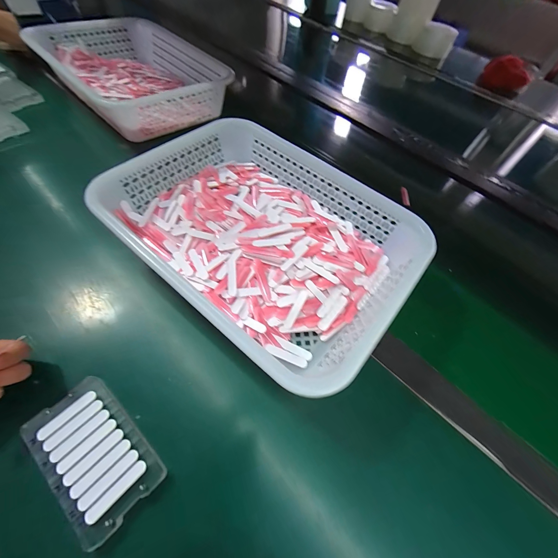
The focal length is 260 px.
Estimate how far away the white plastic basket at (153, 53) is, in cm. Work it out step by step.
Edge pixels: (46, 24), (208, 121)
Actual size ≈ 38.0 cm
Size in pixels = √((208 - 46)² + (121 - 24)²) = 189 px
Depth = focal length × actual size / size in pixels = 260 × 38.0 / 189 = 52.3 cm
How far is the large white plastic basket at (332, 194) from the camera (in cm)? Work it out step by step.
Edge pixels: (95, 176), (369, 358)
Actual size ≈ 43.2 cm
Size in pixels = √((369 - 95)² + (358 - 176)²) = 329 px
Depth = focal length × actual size / size in pixels = 260 × 43.2 / 329 = 34.1 cm
